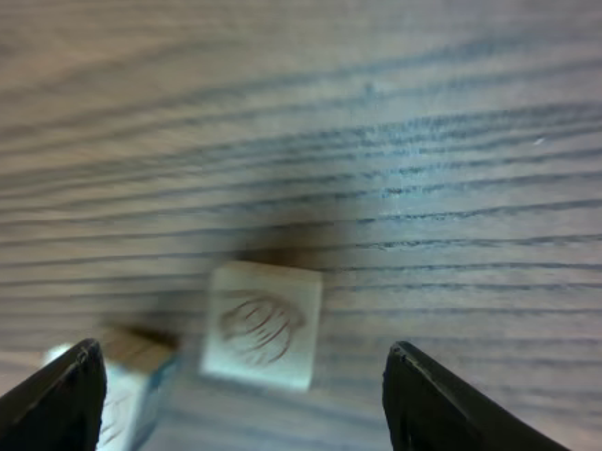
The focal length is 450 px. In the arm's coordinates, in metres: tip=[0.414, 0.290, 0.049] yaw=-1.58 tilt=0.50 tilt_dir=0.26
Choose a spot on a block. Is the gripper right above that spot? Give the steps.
Block: pixel (265, 297)
Going straight down, the gripper lands at: (266, 314)
Gap right in the picture ≈ 0.000 m
Gap up in the picture ≈ 0.006 m
Picture right, in the arm's axes = (cos(yaw), sin(yaw)) = (cos(-1.58), sin(-1.58)) = (-0.009, -1.000)
Picture up, in the arm's axes = (-sin(yaw), cos(yaw)) = (1.000, -0.009)
Move = gap right * picture right + gap up * picture up = 0.000 * (-0.009, -1.000) + 0.006 * (1.000, -0.009) = (0.006, 0.000) m
New position = tip + move = (0.414, 0.290) + (0.006, 0.000) = (0.420, 0.290) m
Length of the move = sqrt(0.006^2 + 0.000^2) = 0.006 m
Lined up (within 0.02 m)? 0.006 < 0.02, so yes
